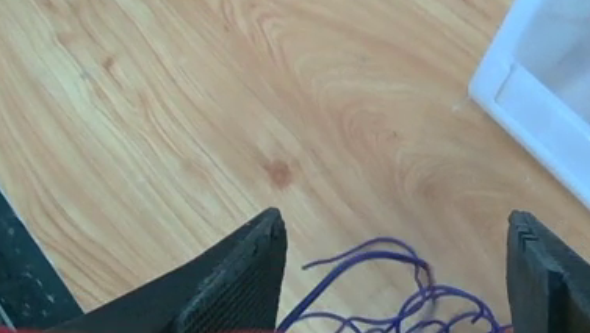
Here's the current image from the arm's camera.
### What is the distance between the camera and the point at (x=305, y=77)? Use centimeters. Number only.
36.9

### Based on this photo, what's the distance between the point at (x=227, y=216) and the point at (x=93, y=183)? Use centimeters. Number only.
8.1

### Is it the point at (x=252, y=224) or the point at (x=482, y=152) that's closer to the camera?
point at (x=252, y=224)

